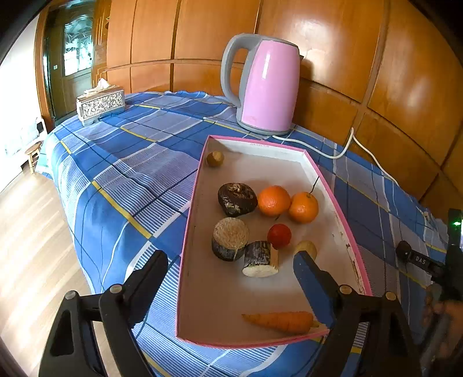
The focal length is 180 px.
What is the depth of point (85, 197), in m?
0.212
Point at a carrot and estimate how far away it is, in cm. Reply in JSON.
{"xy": [293, 322], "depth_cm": 11.6}
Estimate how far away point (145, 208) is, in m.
0.206
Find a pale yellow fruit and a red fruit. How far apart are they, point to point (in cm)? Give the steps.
Pale yellow fruit: pixel (304, 245), depth ≈ 16.9 cm
Red fruit: pixel (278, 236), depth ≈ 17.7 cm
Difference in the image plane ≈ 2.8 cm
Depth difference = 17.7 − 16.9 = 0.8 cm
Straight-line distance = √(difference in the image plane² + depth difference²) = √(2.8² + 0.8²) = 2.9 cm
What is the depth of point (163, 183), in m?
0.241
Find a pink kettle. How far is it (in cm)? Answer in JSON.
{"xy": [269, 84], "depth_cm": 32.1}
